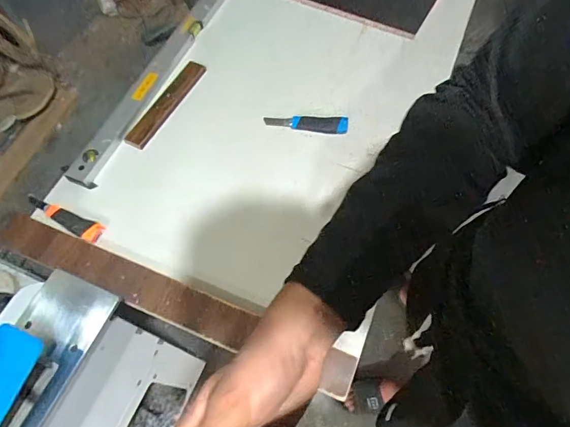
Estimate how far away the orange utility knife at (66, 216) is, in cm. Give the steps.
Edges: (28, 199), (103, 232)
Real size across the line of sight ≈ 16.1 cm
Apparent size = √((103 - 28)² + (232 - 199)²) = 82 px
Focal length ≈ 390 px
Depth = focal length × real size / apparent size = 390 × 16.1 / 82 = 76.6 cm
